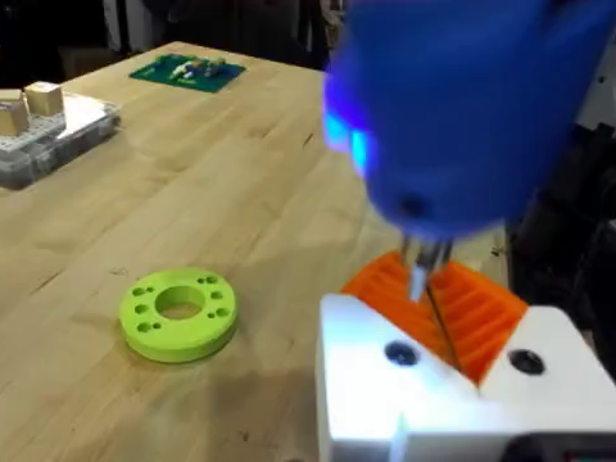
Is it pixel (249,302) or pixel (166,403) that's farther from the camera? pixel (249,302)
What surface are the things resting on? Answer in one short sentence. They are resting on a light wooden tabletop.
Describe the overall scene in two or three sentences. A bright green ring with several holes lies near a white gripper with an orange ribbed part, and a blurry blue object looms in front of the camera. In the background are a clear plastic case with small wooden blocks on it and a green mat with small colourful pieces. The area beyond is dark and cluttered.
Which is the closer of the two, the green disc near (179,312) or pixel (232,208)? green disc near (179,312)
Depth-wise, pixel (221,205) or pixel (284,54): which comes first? pixel (221,205)
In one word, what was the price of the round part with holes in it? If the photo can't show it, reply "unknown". Unknown
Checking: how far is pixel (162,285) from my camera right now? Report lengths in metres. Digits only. 0.387
